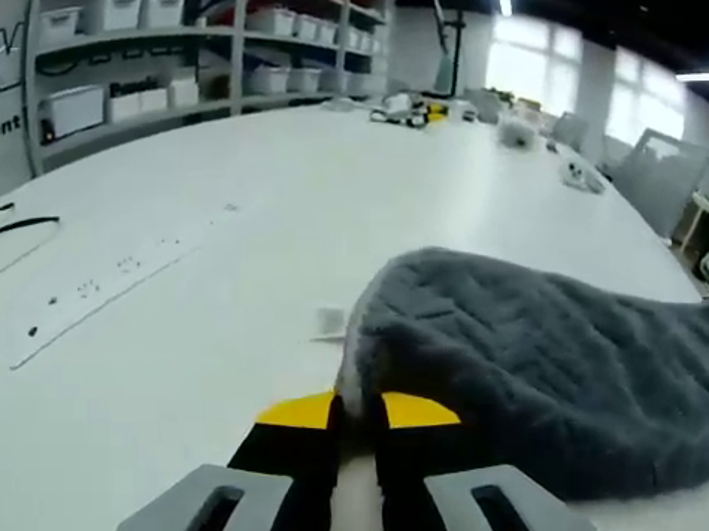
Q1. depth from camera for the spot at (191, 121)
Answer in inches.
A1. Close to 89.6 inches.

Q2. What is the distance between the spot at (166, 404) and the spot at (591, 200), measured point to point? Answer in inches.
A2. roughly 28.3 inches

Q3. Determine whether the spot at (466, 44) is positioned farther from the camera than the spot at (166, 404).
A3. yes

Q4. What's the z-distance of the spot at (103, 158) from the camera? Answer in inches.
A4. Roughly 19.8 inches.

Q5. What distance separates the spot at (536, 288) from the camera? Answer in inches.
A5. Approximately 6.5 inches.

